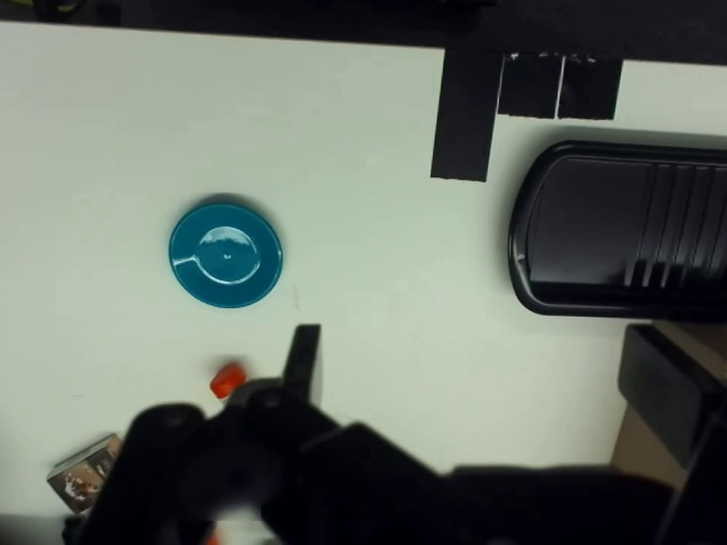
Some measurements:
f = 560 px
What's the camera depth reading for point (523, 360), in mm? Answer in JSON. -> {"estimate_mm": 544}
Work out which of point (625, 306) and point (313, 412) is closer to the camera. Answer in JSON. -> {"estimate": "point (313, 412)"}
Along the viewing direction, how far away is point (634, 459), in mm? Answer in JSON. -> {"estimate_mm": 537}
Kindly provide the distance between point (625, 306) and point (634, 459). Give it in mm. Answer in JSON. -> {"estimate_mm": 154}
